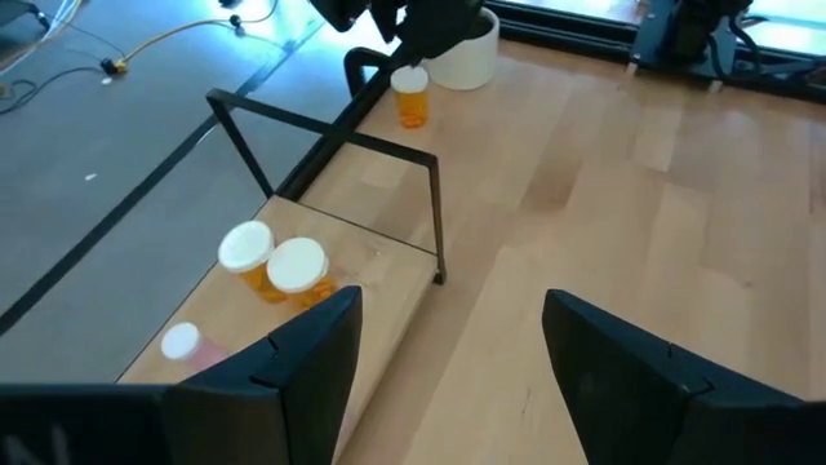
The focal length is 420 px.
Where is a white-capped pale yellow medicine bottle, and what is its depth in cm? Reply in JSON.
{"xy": [408, 78], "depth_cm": 51.2}
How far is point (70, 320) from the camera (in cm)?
139.4
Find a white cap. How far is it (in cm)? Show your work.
Pixel: (297, 266)
Edge pixels: (270, 278), (323, 251)
Size in pixels = sqrt((323 - 270)**2 + (278 - 251)**2) = 59 px
Physical size ~ 4.4 cm
Distance = focal length * physical size / size in pixels = 420 * 4.4 / 59 = 31.3 cm
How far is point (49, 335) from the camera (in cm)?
136.9
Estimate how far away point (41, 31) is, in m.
2.461
